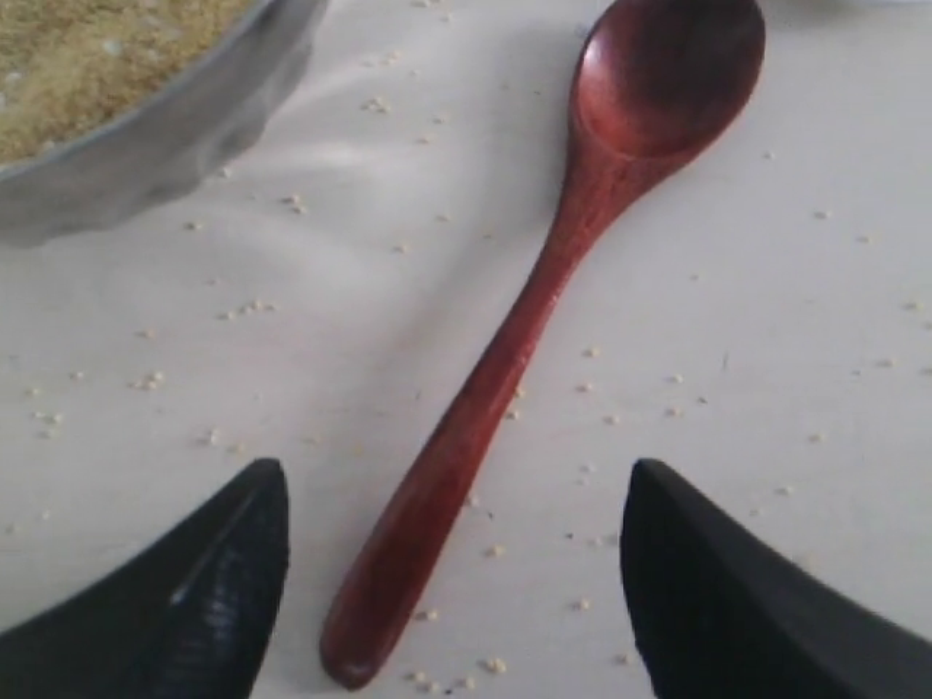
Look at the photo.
**my fingertips and the glossy dark wooden spoon at (667,69): how far apart? Round it.**
12 cm.

**Horizontal alignment with the round metal bowl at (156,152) requires moving which way, left or right?**
Left.

**how far forward must the claw go to be level with the round metal bowl
Round it.**
2 cm.

